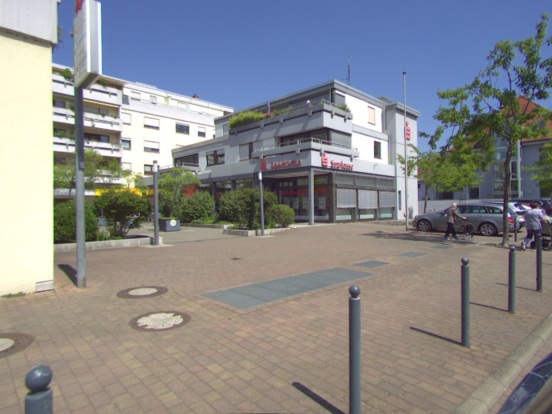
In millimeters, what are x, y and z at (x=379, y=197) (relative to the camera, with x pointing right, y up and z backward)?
(8161, 724, -27281)

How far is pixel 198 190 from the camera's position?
96.4 ft

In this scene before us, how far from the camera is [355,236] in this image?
1478 centimetres

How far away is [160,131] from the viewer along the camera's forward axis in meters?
40.6

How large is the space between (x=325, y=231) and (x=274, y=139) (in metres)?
10.8

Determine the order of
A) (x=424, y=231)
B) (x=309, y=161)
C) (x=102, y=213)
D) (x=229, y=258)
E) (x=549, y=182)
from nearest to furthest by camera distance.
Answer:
(x=229, y=258) → (x=102, y=213) → (x=424, y=231) → (x=309, y=161) → (x=549, y=182)

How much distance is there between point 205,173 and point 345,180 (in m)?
11.8

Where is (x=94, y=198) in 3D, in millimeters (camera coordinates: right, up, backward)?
(-6305, 281, -11696)

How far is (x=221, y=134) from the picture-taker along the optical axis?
3338cm

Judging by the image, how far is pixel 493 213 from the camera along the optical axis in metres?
15.9

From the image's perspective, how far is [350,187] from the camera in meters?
23.5

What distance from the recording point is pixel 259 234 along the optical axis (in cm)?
1686

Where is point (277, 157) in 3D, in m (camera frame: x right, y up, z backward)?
(0.09, 3.16, -22.60)

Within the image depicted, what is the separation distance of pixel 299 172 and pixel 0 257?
18645 mm

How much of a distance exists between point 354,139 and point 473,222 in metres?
11.0

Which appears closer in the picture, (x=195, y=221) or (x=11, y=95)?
(x=11, y=95)

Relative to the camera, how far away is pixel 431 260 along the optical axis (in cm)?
902

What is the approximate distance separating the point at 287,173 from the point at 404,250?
1326 cm

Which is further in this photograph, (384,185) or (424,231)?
(384,185)

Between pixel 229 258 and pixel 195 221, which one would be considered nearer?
pixel 229 258

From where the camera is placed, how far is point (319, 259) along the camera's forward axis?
8.97m

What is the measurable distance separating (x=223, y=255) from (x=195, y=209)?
56.2ft

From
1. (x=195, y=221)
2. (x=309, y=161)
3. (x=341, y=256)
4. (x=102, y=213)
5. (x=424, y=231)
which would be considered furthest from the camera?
(x=195, y=221)
